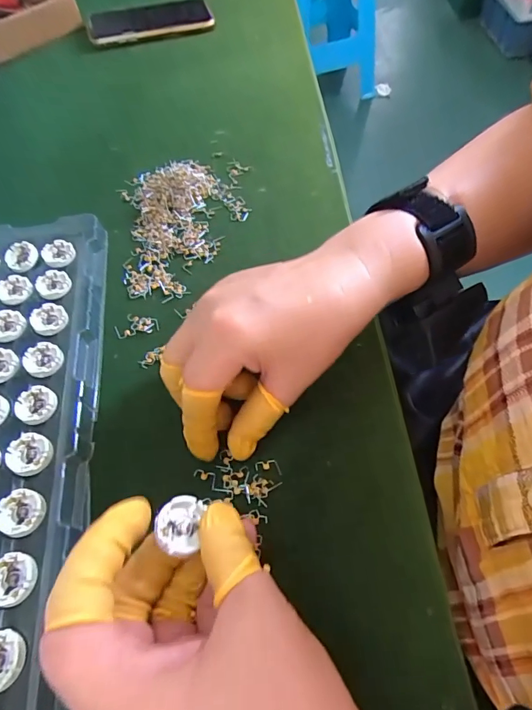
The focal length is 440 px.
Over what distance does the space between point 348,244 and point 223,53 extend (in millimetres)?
508

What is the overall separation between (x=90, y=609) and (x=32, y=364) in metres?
0.179

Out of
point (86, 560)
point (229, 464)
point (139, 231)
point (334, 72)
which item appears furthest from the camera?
point (334, 72)

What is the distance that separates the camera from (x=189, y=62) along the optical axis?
1.872ft

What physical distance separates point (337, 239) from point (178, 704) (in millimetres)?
207

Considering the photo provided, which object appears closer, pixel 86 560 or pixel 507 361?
pixel 86 560

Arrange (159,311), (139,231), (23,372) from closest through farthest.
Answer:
(23,372), (159,311), (139,231)

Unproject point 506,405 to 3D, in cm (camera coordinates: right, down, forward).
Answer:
(10.7, 2.3, 19.4)

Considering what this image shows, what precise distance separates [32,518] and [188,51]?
0.579m

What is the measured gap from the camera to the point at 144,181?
1.255 ft

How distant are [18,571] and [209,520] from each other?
11.0 cm

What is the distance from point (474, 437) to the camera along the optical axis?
217 millimetres

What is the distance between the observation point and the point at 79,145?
42.7cm

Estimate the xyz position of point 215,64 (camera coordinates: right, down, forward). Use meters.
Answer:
(-0.068, -0.392, 0.590)

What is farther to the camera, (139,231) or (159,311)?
(139,231)

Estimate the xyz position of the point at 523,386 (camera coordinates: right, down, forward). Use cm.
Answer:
(10.9, 1.3, 18.6)

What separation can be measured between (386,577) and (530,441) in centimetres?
9.5

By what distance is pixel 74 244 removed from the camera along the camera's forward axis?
33.7cm

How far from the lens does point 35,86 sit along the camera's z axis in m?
0.467

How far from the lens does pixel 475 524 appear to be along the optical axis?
209 mm

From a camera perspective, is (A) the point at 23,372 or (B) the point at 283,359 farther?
(A) the point at 23,372

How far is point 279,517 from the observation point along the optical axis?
22.8cm

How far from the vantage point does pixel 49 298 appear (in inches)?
12.05
